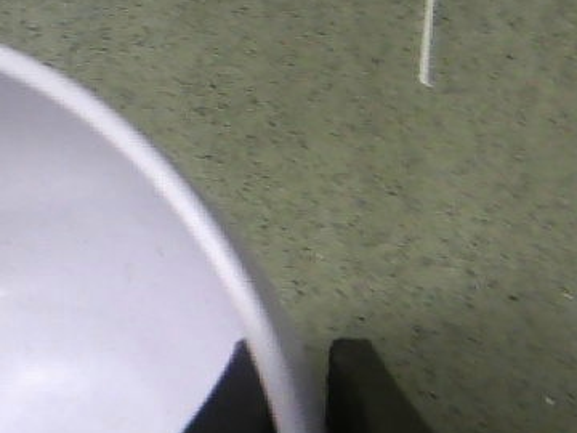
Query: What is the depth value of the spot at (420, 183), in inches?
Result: 16.4 inches.
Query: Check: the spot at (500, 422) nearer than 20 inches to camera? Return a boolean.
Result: True
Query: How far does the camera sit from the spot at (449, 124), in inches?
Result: 17.2 inches.
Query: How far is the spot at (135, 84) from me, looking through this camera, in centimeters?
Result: 46.5 centimeters.
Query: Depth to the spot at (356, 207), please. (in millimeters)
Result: 412 millimeters.
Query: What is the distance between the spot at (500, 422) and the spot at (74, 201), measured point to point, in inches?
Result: 10.2 inches.
